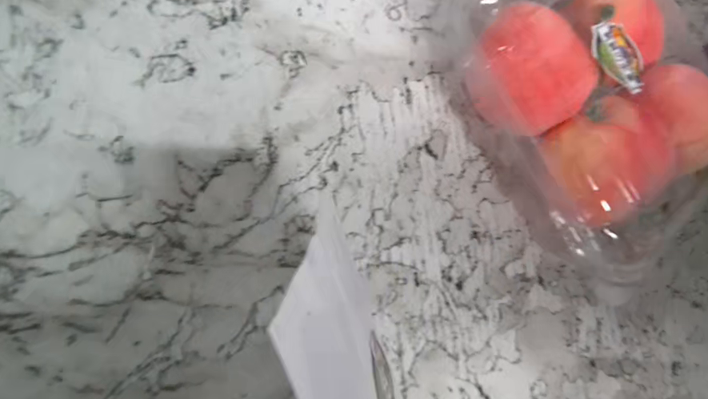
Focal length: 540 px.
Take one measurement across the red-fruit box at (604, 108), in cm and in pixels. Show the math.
True size: about 8.4 cm
Edges: (497, 171), (702, 53)
Size in pixels = sqrt((702 - 497)^2 + (171 - 53)^2) = 237 px
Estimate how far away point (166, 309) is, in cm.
14.1
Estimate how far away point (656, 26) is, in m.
0.187
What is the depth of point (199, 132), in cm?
15.6
